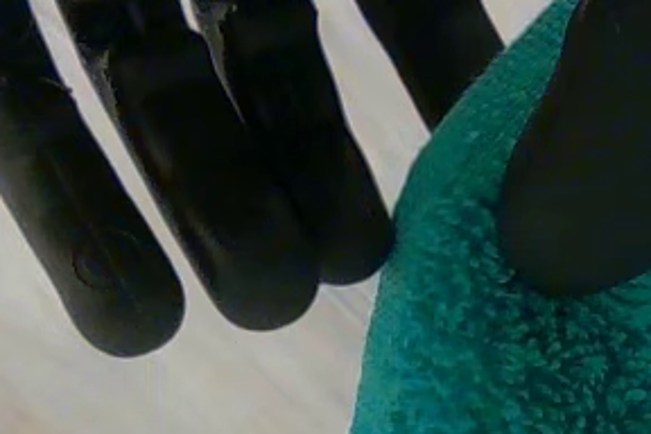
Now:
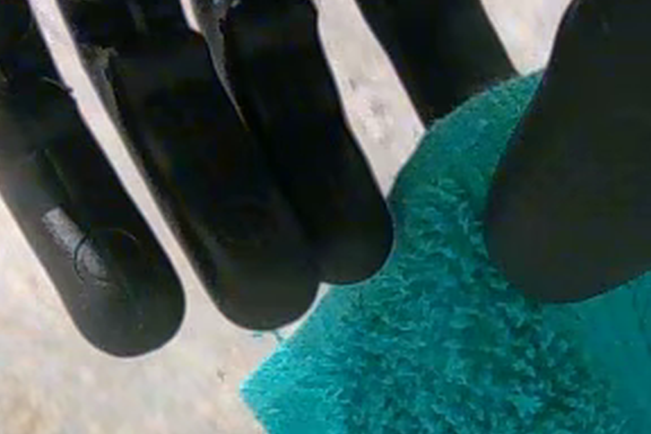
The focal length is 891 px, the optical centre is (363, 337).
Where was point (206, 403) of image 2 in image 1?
[197, 424]
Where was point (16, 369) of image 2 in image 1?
[14, 377]
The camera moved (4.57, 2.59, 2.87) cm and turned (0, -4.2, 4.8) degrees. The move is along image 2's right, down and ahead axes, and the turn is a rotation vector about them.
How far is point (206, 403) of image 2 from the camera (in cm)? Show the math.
In image 1: (197, 424)
Lens distortion: small
With the camera's turn undone = (197, 424) rotated by (0, 4.2, -4.8) degrees = (271, 434)
Shift in x = 271 - 206 = 65 px
Pixels from centre = 271 - 363 = -92 px
Depth = (focal length × move right - pixels from centre × move ahead) / shift = (891 × 4.57 - (-92) × 2.87) / 65 = (4071.87 - (-264.04)) / 65 = 4335.91 / 65 = 66.7 cm
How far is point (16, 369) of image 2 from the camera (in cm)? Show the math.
In image 1: (14, 377)
Lens distortion: small
With the camera's turn undone = (14, 377) rotated by (0, 4.2, -4.8) degrees = (92, 402)
Shift in x = 92 - 16 = 76 px
Pixels from centre = 92 - 363 = -271 px
Depth = (focal length × move right - pixels from centre × move ahead) / shift = (891 × 4.57 - (-271) × 2.87) / 76 = (4071.87 - (-777.77)) / 76 = 4849.64 / 76 = 63.8 cm
